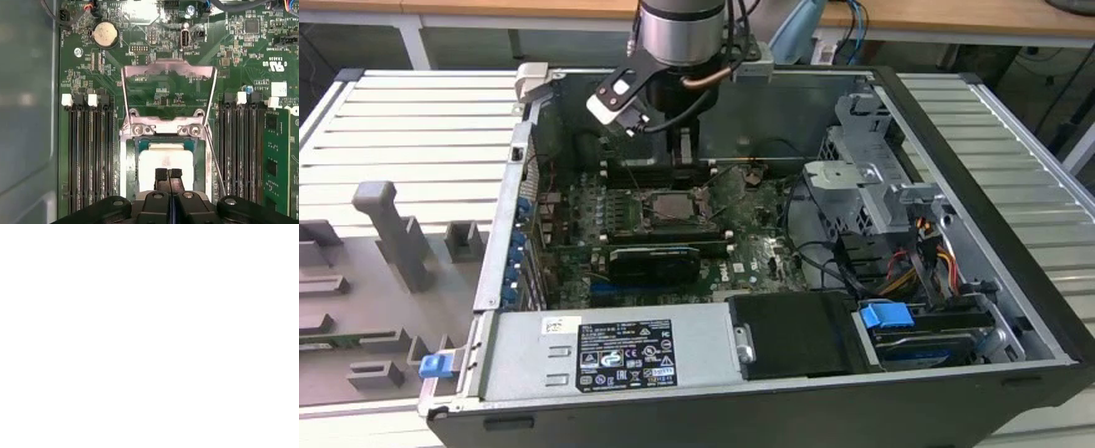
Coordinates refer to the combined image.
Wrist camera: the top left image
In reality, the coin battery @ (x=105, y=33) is 0.8 in wide.
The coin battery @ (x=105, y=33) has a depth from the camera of 7.8 in.
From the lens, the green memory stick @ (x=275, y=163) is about 7.0 in away.
